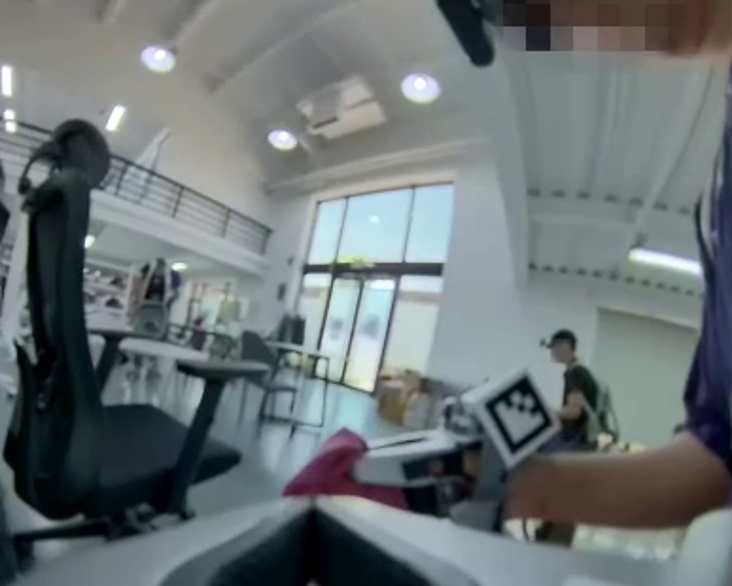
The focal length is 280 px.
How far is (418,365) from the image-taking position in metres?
4.681

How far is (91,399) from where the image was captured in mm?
334

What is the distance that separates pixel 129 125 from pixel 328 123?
3.541m

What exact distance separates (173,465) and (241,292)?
19.813 ft

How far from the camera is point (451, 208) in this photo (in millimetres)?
5210

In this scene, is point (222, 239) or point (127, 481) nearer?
point (127, 481)

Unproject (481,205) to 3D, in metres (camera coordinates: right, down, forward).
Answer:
(1.874, -1.456, 4.693)

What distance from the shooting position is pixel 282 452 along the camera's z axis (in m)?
1.858

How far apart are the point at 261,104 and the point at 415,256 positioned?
13.463ft

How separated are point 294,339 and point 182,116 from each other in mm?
4961

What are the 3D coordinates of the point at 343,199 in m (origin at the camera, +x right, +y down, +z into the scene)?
(-0.458, -2.081, 6.380)

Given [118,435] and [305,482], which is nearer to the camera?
[305,482]

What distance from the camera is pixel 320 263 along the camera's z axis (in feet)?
20.145

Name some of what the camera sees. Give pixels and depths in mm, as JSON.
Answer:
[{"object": "pink towel", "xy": [337, 467], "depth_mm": 219}]

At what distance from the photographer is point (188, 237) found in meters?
4.990

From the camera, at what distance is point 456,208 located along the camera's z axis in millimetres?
4861

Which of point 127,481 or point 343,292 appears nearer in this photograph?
point 127,481

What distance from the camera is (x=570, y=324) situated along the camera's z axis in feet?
12.277
